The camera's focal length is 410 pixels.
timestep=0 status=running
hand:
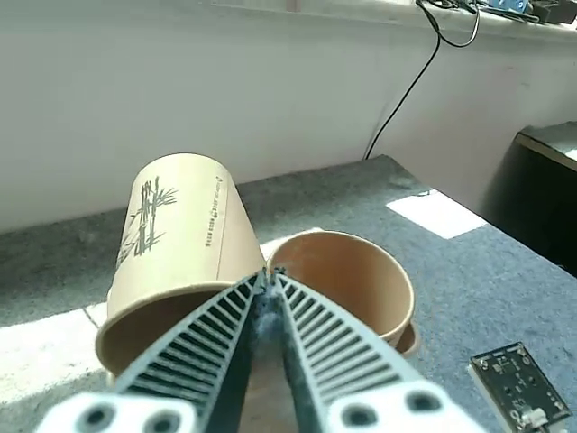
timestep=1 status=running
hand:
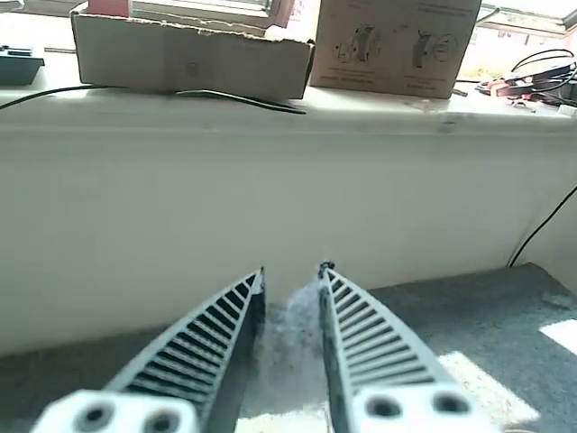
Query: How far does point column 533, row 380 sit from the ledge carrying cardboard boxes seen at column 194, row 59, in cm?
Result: 51.2 centimetres
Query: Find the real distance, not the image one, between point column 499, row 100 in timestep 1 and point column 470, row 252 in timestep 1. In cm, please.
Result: 23.2 centimetres
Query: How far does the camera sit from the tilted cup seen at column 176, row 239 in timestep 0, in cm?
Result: 14.8 centimetres
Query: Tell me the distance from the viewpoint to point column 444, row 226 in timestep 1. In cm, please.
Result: 58.9 centimetres
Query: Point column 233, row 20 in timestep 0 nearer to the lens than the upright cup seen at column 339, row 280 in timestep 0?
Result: No
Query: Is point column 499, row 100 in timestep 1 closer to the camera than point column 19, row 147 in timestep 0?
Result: No
